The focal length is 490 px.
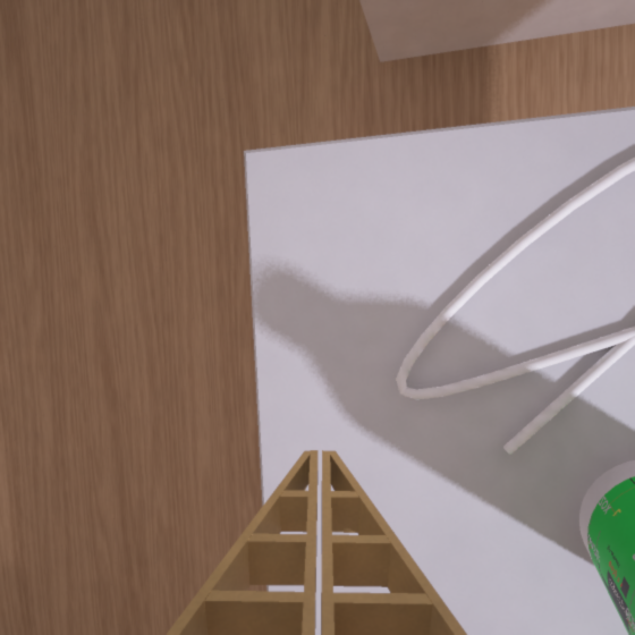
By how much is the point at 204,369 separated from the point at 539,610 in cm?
89.2

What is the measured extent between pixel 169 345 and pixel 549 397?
3.122ft

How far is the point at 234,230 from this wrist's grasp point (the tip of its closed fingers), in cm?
94.0

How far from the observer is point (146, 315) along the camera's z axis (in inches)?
42.79

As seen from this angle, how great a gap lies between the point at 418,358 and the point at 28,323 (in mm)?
1187

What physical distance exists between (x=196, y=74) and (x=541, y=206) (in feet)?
3.150

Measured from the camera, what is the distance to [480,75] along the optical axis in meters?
0.864

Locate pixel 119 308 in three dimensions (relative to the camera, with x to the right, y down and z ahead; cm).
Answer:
(-44.7, -1.9, 110.3)

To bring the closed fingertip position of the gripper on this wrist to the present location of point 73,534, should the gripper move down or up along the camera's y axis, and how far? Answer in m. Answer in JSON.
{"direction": "down", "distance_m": 0.500}

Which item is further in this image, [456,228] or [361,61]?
[361,61]

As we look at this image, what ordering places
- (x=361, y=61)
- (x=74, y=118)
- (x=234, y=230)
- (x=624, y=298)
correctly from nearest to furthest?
(x=624, y=298)
(x=361, y=61)
(x=234, y=230)
(x=74, y=118)

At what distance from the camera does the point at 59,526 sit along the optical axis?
1.209 meters

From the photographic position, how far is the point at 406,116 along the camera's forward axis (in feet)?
2.964

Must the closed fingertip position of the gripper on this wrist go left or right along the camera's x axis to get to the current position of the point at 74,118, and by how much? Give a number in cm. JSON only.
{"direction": "left", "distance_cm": 54.2}

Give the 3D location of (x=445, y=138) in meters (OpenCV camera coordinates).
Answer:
(0.062, -0.086, 0.236)

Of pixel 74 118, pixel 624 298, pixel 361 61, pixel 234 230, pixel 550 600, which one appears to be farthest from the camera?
pixel 74 118

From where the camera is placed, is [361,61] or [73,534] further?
[73,534]

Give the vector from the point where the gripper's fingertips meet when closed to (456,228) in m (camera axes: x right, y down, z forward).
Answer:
(0.067, -0.078, 0.124)

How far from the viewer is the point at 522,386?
238mm

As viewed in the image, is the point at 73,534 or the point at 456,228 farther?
the point at 73,534

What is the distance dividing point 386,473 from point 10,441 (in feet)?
4.185

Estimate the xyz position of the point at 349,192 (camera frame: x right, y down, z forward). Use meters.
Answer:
(0.017, -0.064, 0.251)

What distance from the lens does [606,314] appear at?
226 millimetres

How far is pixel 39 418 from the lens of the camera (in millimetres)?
1193

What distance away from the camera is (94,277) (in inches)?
43.79

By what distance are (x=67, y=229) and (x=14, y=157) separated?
8.62 inches

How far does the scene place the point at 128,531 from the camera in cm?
115.7
